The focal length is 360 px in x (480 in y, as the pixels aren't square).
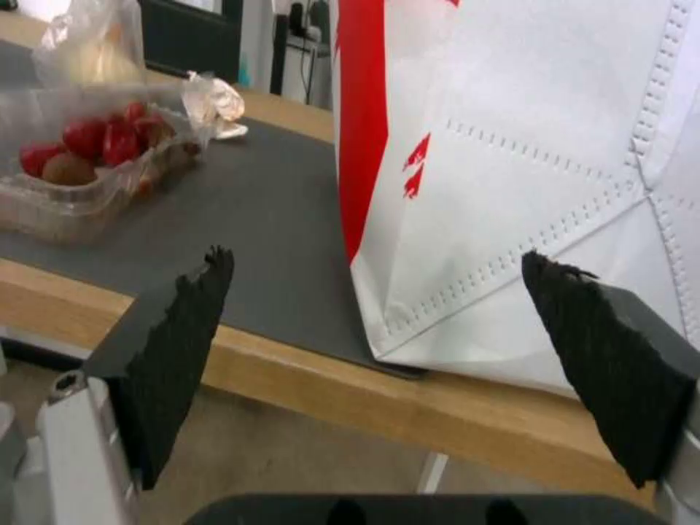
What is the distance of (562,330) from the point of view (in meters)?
0.103

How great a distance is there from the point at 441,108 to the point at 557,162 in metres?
0.055

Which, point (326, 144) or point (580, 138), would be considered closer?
point (580, 138)

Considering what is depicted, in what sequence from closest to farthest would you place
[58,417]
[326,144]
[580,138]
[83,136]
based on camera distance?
[58,417] < [580,138] < [83,136] < [326,144]

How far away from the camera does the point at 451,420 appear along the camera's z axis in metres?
0.195

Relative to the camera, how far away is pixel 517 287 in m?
0.177

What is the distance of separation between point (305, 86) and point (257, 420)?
51.50 inches

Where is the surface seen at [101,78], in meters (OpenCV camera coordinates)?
(-0.269, -0.149, 0.383)

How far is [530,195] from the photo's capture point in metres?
0.164

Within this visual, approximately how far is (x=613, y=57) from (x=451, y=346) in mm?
120

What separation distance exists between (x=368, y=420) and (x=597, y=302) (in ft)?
0.439

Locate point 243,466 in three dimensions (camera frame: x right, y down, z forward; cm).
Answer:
(-30.4, 43.8, 101.1)

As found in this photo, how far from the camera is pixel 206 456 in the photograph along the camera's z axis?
100.6 centimetres

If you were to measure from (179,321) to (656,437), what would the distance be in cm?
10.9

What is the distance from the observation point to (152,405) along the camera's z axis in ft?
0.249

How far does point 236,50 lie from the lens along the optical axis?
730 millimetres

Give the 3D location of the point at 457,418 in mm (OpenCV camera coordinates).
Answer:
(59, 65, 195)

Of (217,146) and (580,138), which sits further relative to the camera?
(217,146)

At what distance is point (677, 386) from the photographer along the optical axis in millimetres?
70

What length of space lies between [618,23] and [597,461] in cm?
16.7

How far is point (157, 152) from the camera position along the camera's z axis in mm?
269

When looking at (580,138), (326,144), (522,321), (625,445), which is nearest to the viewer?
(625,445)
